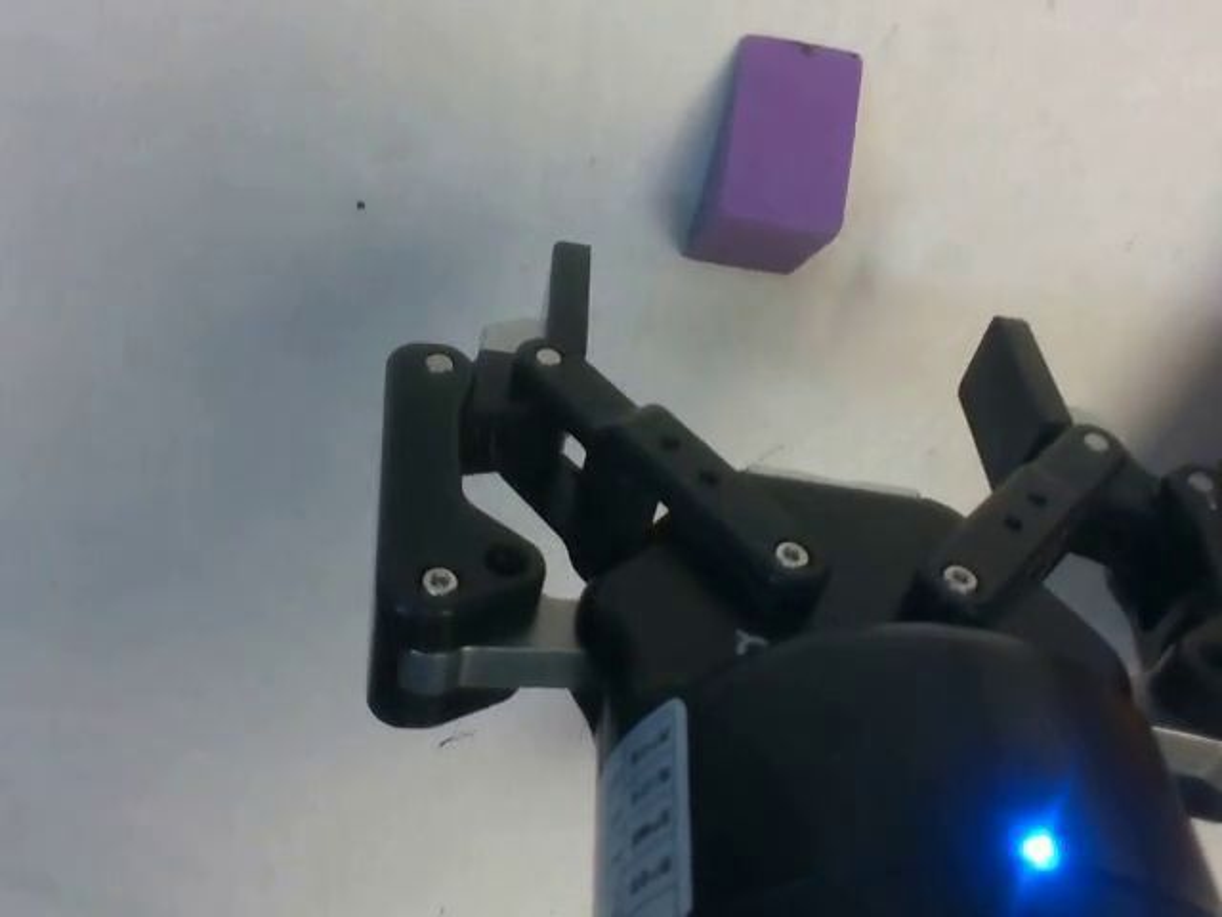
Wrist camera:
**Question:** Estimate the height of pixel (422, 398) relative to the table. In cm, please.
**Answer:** 13.0 cm

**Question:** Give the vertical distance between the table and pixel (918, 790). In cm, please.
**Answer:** 20.8 cm

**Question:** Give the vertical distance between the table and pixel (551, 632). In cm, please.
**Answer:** 16.9 cm

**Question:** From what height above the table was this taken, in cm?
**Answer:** 26.6 cm

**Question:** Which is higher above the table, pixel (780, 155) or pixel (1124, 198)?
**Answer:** Pixel (780, 155)

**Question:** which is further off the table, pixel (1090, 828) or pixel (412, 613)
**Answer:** Pixel (1090, 828)

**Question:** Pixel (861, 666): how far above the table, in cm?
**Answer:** 19.2 cm

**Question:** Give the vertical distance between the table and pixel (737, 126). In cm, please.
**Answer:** 1.7 cm

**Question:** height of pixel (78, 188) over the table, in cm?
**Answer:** 0.0 cm

